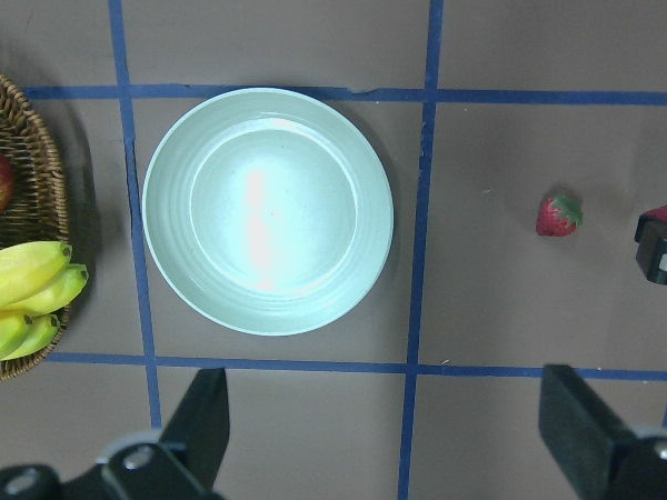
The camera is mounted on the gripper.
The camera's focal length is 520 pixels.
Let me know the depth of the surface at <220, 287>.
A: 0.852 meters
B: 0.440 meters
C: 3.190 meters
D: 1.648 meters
B
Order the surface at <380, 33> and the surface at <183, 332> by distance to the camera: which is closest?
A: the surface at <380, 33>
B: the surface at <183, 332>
A
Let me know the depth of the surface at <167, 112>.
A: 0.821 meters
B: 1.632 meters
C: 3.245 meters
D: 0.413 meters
D
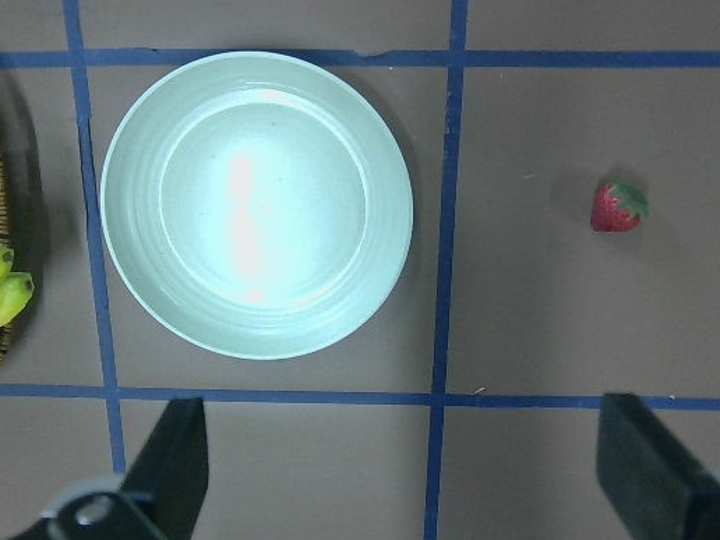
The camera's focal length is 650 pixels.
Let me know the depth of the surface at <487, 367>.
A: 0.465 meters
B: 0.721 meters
A
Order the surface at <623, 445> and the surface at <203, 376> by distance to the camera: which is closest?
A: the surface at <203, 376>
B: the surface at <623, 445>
B
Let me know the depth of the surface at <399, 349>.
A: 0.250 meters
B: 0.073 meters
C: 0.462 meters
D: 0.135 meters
C
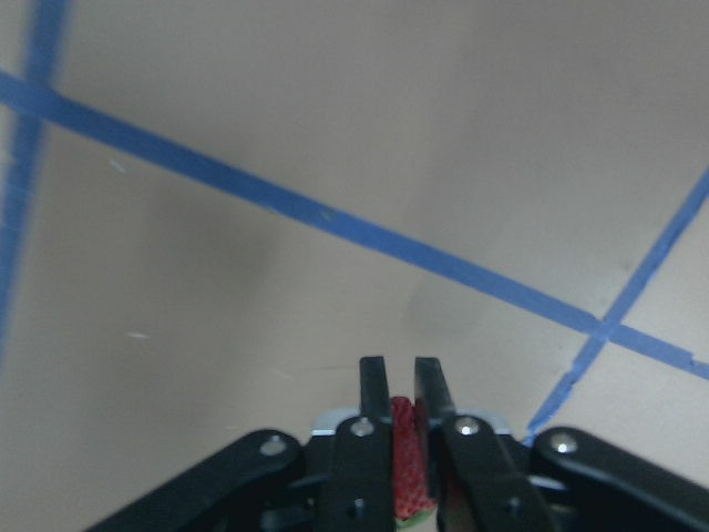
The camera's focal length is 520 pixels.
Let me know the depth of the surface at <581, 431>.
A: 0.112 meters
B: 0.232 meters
A
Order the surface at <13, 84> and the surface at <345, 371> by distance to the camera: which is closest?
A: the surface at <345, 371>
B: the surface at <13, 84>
B
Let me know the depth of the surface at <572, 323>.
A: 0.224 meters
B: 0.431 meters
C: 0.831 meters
A
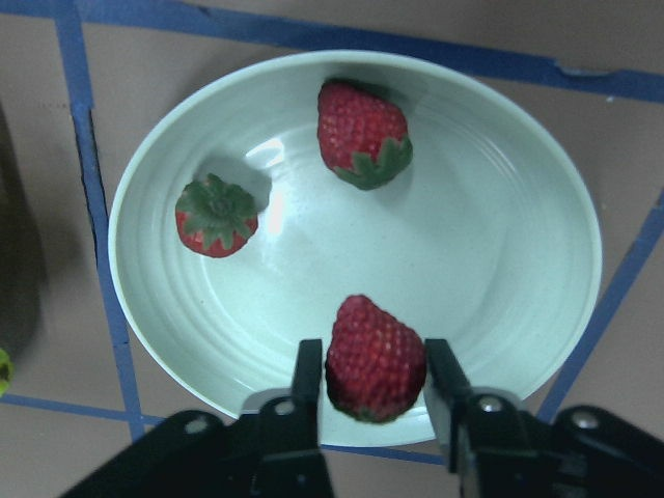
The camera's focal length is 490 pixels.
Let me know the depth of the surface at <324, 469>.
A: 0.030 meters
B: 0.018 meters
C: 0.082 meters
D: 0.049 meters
C
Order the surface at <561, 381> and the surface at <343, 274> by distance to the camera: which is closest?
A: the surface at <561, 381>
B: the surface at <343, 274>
B
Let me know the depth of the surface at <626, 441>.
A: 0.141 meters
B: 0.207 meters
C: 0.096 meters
C
